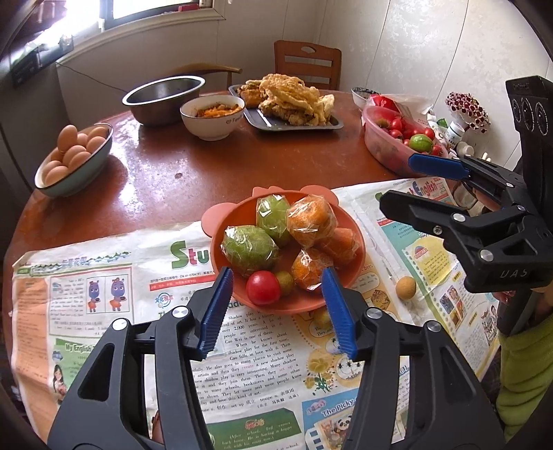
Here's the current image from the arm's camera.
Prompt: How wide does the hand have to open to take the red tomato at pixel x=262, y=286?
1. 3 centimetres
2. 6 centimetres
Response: 1. 3 centimetres

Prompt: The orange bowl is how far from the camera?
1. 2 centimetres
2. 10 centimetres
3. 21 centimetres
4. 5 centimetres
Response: 3. 21 centimetres

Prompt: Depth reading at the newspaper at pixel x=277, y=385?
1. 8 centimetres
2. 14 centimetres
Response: 2. 14 centimetres

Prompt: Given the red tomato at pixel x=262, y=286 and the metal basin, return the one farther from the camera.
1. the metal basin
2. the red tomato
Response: 1. the metal basin

